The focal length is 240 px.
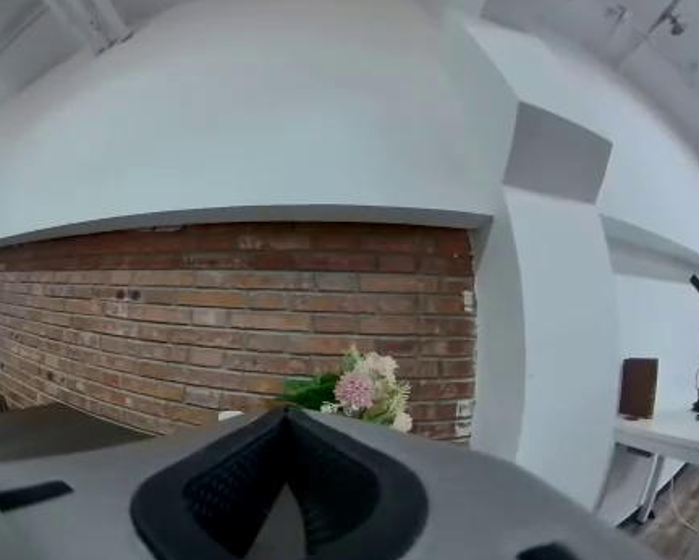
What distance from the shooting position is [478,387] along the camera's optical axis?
0.655 m

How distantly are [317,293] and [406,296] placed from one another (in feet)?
0.808

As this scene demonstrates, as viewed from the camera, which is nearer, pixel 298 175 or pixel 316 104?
pixel 298 175

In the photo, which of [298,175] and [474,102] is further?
[474,102]

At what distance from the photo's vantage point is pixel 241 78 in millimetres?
645

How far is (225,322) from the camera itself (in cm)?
60.9

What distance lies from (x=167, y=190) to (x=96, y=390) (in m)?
0.721

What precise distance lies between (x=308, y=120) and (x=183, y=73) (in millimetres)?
606

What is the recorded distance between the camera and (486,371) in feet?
2.078

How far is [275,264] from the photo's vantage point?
66.3cm

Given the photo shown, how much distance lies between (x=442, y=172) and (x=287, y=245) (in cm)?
46.9

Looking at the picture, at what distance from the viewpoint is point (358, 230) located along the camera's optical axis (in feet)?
2.343

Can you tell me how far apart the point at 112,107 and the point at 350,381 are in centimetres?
130.6

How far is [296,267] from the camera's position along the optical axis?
26.32 inches

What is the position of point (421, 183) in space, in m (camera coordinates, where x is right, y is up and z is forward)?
(0.190, 0.243, 0.619)

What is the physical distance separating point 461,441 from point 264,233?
83.4 centimetres

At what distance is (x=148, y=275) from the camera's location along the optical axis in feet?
1.969

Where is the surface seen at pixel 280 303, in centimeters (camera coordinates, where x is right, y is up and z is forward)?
(-18.5, -6.4, 64.2)

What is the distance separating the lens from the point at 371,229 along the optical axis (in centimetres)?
72.0

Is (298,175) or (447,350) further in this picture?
(447,350)

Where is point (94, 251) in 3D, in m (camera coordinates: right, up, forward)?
(-0.912, 0.119, 0.583)
